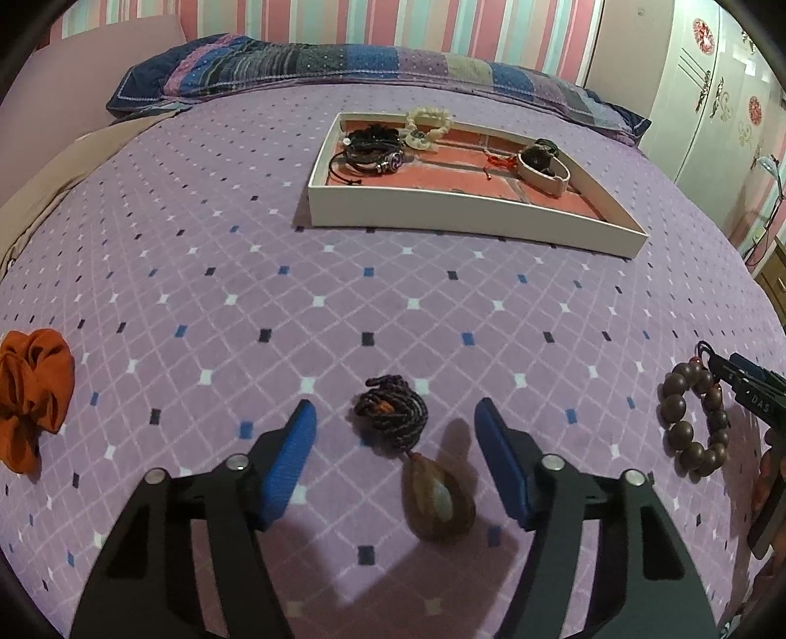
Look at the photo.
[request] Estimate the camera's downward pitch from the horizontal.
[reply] 51°.
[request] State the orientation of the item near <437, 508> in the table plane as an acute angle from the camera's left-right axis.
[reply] 63°.
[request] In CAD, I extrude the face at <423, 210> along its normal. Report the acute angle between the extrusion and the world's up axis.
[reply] 88°.
